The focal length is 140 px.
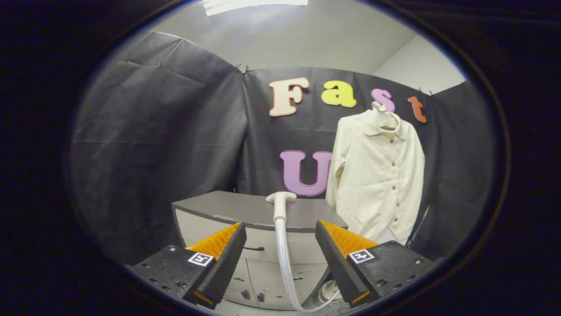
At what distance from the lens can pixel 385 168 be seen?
1.405 ft

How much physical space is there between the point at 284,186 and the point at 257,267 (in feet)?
1.92

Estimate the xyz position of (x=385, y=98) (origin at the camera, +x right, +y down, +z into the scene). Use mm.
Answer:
(770, -570, 771)

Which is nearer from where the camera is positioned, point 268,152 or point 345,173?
point 345,173

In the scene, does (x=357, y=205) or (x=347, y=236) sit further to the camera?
(x=357, y=205)

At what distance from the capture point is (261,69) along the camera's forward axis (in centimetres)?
87.2

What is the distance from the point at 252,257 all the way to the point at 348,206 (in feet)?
1.18

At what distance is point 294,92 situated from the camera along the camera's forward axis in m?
0.83

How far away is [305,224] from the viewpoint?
0.33 m

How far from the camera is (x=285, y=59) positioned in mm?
1172

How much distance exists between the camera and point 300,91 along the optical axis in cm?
83.0

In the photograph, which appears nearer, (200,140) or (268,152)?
(200,140)

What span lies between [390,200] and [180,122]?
977mm

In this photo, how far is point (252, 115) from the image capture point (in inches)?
33.28

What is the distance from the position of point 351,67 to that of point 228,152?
1.68 metres

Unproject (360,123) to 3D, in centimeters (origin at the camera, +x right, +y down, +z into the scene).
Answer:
(29.6, -17.5, 47.7)

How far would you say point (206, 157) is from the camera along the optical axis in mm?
660

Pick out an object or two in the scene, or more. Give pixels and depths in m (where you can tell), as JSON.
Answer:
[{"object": "steamer", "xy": [328, 292]}, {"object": "cream button-up shirt", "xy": [379, 175], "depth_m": 0.430}]
